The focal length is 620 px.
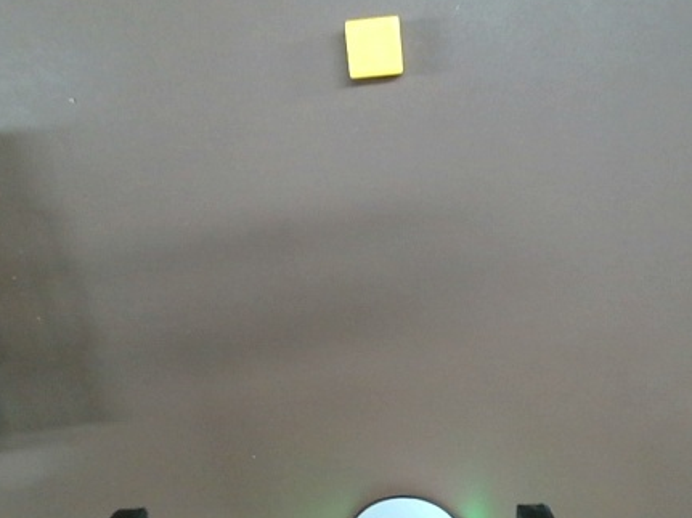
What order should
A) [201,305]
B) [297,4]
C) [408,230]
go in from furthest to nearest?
[201,305]
[408,230]
[297,4]

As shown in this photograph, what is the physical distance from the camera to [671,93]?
60.4cm

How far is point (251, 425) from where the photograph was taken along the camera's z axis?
75.3 centimetres

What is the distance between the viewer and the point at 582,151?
0.63 m

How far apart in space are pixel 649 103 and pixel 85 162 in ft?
1.92

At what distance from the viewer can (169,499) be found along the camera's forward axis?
795 millimetres

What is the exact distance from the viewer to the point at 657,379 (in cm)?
68.6

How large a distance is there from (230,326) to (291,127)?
0.24 metres

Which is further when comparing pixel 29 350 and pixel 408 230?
pixel 29 350

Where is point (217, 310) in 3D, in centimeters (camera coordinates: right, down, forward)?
(-14.6, 5.9, 71.4)

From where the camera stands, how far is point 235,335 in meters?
0.72

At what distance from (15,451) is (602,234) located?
76.0cm

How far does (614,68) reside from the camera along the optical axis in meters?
0.60

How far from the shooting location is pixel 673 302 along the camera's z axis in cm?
65.9

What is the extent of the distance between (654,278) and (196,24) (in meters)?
0.54

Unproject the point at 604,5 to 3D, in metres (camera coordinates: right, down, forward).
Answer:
(0.246, -0.241, 0.589)

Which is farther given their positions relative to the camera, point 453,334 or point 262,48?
point 453,334

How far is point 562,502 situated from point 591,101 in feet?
1.56

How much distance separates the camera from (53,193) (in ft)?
2.27

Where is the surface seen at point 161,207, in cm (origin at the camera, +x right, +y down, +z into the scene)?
(-19.9, -5.5, 68.6)

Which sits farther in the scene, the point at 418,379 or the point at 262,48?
the point at 418,379

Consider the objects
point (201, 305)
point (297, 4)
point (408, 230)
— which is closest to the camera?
point (297, 4)

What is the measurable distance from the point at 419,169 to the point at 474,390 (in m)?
0.27
